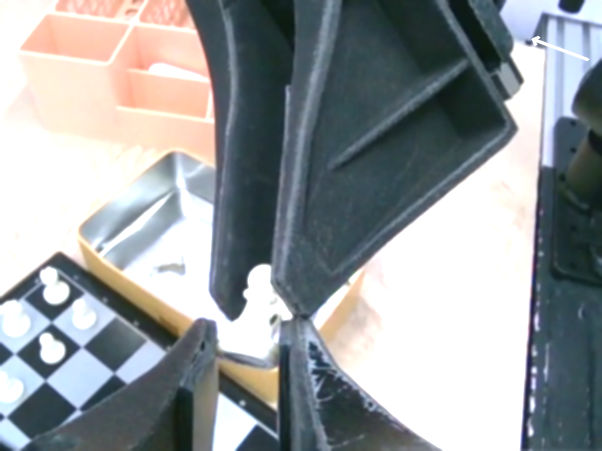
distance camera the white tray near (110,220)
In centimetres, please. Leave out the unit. 45.2
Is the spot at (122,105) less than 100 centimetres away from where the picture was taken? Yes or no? Yes.
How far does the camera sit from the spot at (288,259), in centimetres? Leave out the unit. 13.7
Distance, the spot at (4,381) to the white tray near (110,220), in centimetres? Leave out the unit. 14.0
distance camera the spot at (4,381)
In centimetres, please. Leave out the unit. 36.1
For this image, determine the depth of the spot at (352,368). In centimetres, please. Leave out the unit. 42.4
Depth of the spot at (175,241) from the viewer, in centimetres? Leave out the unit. 48.1
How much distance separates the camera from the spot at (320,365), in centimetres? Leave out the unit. 11.1
